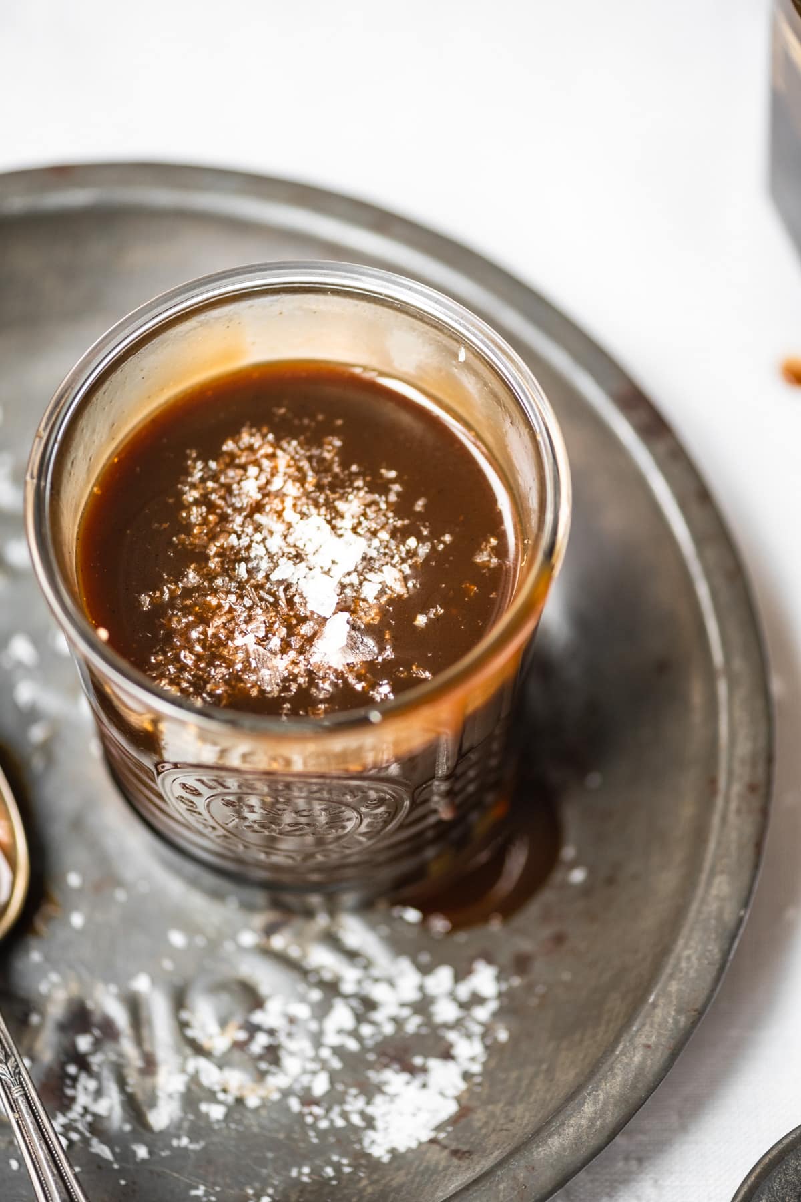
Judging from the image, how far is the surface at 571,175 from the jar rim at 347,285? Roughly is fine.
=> Roughly 98 millimetres
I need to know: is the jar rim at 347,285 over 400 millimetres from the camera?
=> Nope
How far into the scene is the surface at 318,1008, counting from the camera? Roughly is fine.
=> Roughly 282 millimetres
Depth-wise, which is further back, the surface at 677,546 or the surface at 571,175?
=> The surface at 571,175
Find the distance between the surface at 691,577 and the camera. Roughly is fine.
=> Roughly 293 millimetres
